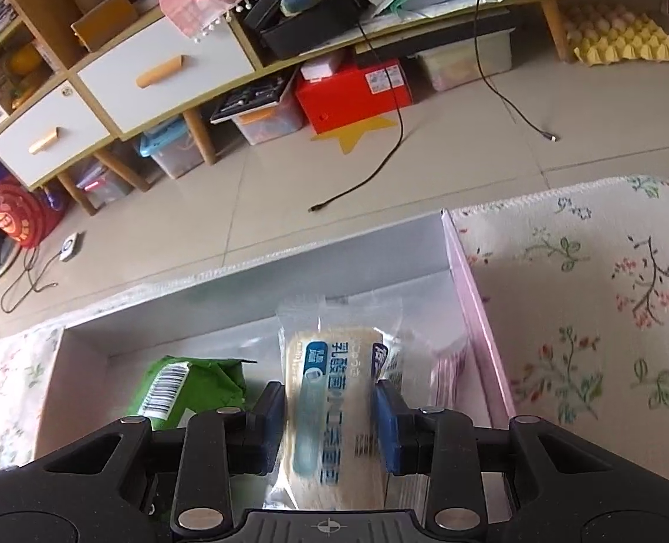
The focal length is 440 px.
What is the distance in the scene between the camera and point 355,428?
12.2 centimetres

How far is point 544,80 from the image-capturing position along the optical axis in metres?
0.80

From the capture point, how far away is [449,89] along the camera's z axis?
0.88m

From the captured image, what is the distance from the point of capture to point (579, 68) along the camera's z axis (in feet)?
2.58

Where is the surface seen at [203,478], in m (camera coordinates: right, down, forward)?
(-0.022, 0.035, 0.066)

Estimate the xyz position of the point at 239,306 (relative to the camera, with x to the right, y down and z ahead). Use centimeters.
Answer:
(-5.4, 2.0, 24.6)

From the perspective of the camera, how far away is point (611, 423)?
0.513 ft

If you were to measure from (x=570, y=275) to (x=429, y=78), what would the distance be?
797 millimetres

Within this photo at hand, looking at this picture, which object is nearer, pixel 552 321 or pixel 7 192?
pixel 552 321

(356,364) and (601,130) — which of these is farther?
(601,130)

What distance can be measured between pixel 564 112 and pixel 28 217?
1.51 metres

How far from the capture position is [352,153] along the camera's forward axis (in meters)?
0.87

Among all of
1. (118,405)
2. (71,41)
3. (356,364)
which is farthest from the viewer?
(71,41)

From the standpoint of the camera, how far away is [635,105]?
26.69 inches

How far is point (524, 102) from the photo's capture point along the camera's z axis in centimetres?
78.2

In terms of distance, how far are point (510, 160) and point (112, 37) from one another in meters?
0.83

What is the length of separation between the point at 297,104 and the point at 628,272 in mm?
870

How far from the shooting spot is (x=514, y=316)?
0.20 meters

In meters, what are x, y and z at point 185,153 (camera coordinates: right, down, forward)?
(-0.376, -0.299, 1.037)

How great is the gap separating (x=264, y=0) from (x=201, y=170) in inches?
19.25

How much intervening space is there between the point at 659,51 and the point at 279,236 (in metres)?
0.96

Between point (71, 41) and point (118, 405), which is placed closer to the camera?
point (118, 405)

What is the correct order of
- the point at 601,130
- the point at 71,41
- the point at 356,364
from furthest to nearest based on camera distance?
the point at 71,41, the point at 601,130, the point at 356,364
